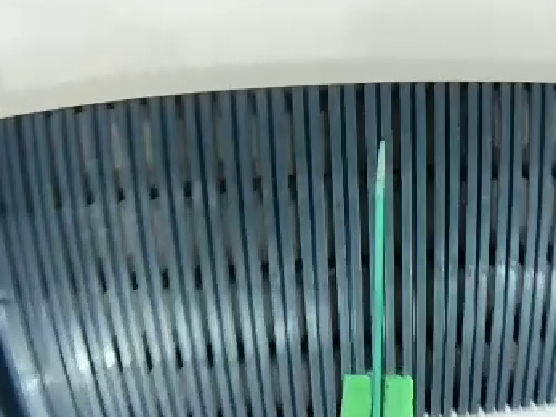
[INFO] the rack at pixel <141, 271> / the spot at <278, 178> distance: 8 cm
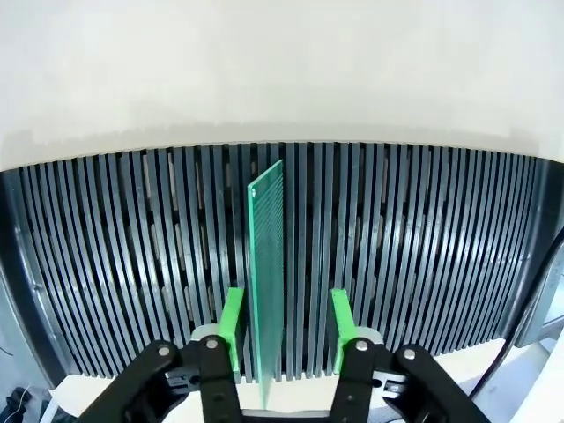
[INFO] the spot at <346, 63> / the black ribbed rack at pixel <133, 264> distance: 19 cm
